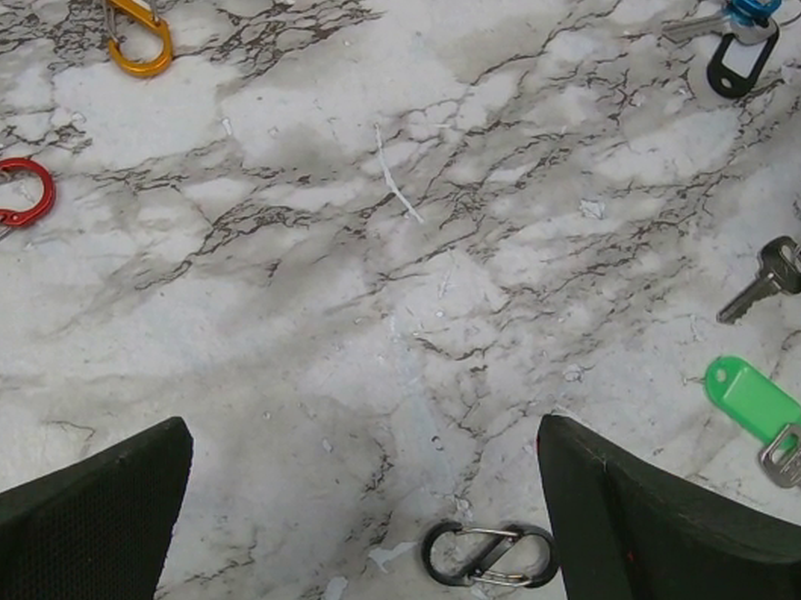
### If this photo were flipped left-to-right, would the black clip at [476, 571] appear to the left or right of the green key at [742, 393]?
Right

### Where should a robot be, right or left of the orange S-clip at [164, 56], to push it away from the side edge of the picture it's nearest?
Left

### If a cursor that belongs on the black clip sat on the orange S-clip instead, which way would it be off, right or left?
Left

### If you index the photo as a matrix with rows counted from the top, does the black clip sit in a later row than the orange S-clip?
Yes

